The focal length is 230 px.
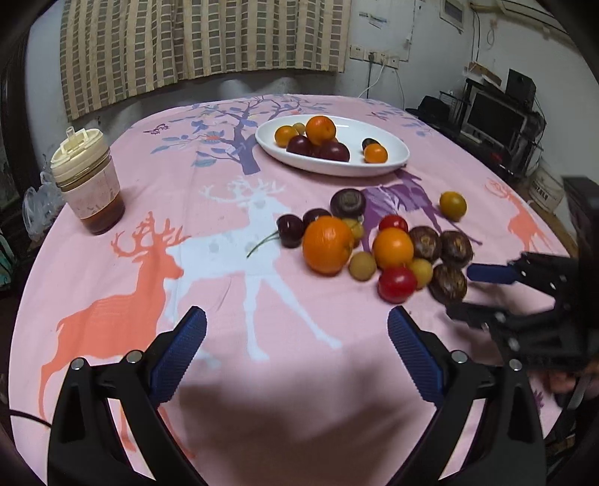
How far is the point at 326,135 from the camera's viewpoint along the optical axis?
0.279 metres

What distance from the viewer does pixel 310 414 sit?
11.5cm

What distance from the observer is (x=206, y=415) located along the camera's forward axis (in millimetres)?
109

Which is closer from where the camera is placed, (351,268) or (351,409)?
(351,409)

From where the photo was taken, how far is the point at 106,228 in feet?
0.708

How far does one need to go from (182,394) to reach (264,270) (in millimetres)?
120

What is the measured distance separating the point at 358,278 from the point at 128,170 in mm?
395

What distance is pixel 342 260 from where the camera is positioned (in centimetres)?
17.8

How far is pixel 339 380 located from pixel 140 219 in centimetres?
26.4

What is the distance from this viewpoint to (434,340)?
2.97 inches

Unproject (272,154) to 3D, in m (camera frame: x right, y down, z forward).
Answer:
(-0.033, -0.125, 0.295)

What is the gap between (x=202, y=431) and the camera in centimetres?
10.0

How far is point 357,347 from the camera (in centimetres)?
14.8

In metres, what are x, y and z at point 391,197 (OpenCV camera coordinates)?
(0.124, -0.063, 0.277)

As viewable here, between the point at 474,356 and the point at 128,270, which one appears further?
the point at 128,270

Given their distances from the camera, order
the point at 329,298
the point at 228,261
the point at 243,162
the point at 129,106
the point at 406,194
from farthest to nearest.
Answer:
the point at 129,106 → the point at 243,162 → the point at 406,194 → the point at 228,261 → the point at 329,298

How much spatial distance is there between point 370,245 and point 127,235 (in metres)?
0.263

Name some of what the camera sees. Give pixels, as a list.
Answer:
- small yellowish fruit (298, 128)
